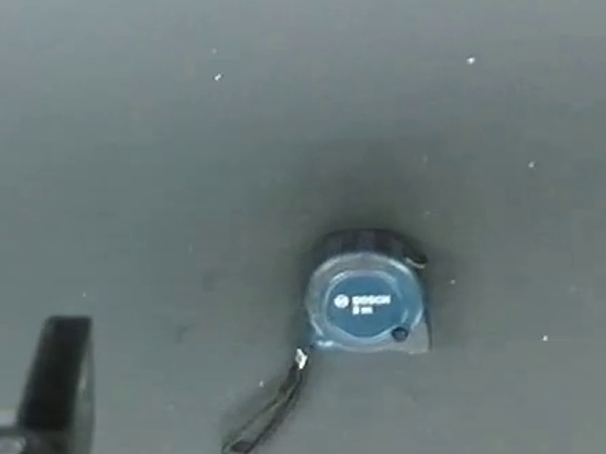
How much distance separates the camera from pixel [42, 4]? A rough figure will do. around 20 inches
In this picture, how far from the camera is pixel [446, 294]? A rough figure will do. around 21 inches
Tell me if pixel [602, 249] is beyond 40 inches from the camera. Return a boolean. false
